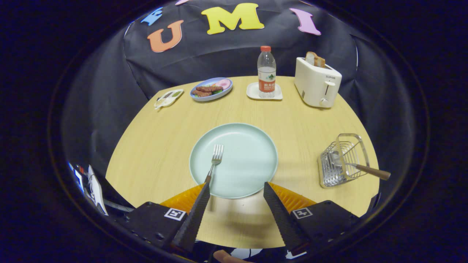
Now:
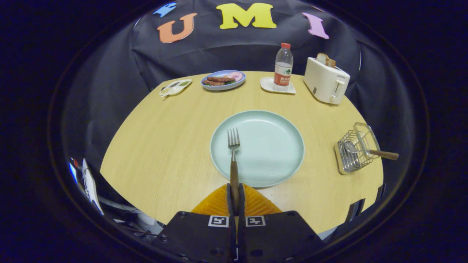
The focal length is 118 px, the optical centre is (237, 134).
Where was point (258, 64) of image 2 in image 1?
[250, 68]
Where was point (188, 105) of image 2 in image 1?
[178, 117]
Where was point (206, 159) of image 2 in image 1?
[189, 170]
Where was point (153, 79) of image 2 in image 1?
[150, 88]
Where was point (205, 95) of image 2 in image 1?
[193, 106]
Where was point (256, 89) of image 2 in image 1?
[242, 97]
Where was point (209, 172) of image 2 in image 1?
[191, 181]
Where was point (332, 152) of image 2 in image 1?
[314, 163]
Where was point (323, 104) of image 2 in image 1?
[313, 108]
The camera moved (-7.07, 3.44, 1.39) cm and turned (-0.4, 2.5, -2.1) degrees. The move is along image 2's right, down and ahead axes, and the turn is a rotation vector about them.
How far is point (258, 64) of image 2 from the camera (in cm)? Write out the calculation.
Same point in image 1: (250, 68)
Lens distortion: too large to triangulate
Depth ≈ 62.0 cm
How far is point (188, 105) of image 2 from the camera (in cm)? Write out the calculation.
Same point in image 1: (178, 117)
Lens distortion: too large to triangulate
Depth ≈ 41.0 cm
